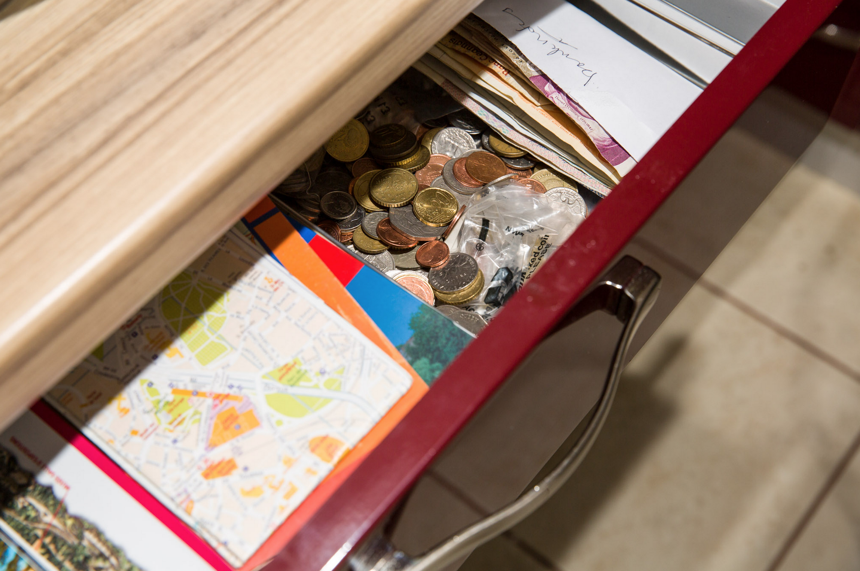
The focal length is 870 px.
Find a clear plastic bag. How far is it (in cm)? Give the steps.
Pixel: (509, 238)
Edges: (464, 307), (538, 193)
Size in the image = sqrt((538 - 464)^2 + (307 - 193)^2) = 136 px
Actual size ≈ 5.9 cm
Distance = focal length * actual size / size in the image = 870 * 5.9 / 136 = 37.7 cm
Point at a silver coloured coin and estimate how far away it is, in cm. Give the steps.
Pixel: (413, 224)
Edges: (388, 212), (439, 235)
Size in the image = sqrt((439 - 388)^2 + (235 - 212)^2) = 56 px
Actual size ≈ 2.5 cm
Distance = focal length * actual size / size in the image = 870 * 2.5 / 56 = 38.8 cm
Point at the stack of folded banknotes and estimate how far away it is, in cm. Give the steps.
Pixel: (524, 105)
Edges: (441, 40), (618, 179)
Size in the image = sqrt((618 - 441)^2 + (179 - 40)^2) = 225 px
Actual size ≈ 9.6 cm
Distance = focal length * actual size / size in the image = 870 * 9.6 / 225 = 37.1 cm
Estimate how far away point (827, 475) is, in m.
0.498
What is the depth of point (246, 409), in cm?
29.4
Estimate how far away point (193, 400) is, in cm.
29.5
